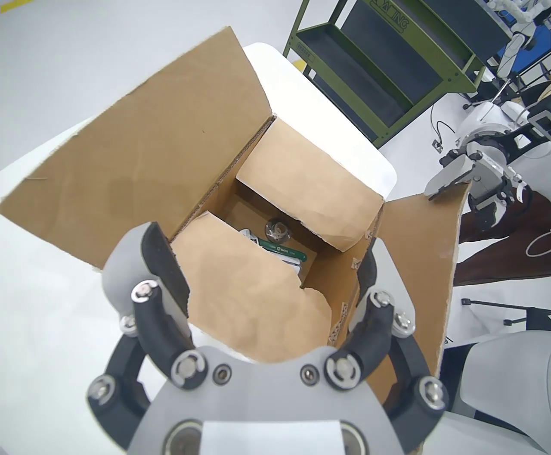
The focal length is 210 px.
What's the 3D distance the point at <71, 71> to the point at <99, 373>? [mm] Number only.
Answer:
1675
What's the 3D distance the point at <252, 17> to the point at <198, 22>? [mm] Number only.
Answer:
546
What's the 3D distance the point at <191, 39> to the point at <357, 166>? [mm] Number only.
Answer:
1710
Nearer to camera: the point at <252, 17>, or the point at <71, 71>?
Answer:
point at <71, 71>
Tell me the distance from the viewpoint to the point at <357, 166>. [mm] Number only.
Answer:
577
Compute the depth of the point at <198, 22> in camera coordinates. [mm] Number only.
Answer:
1520
Depth to the point at <191, 39>, please. [mm] Number only.
Answer:
1435
depth from camera for the point at <485, 271>
[mm] Number only.
Answer:
776
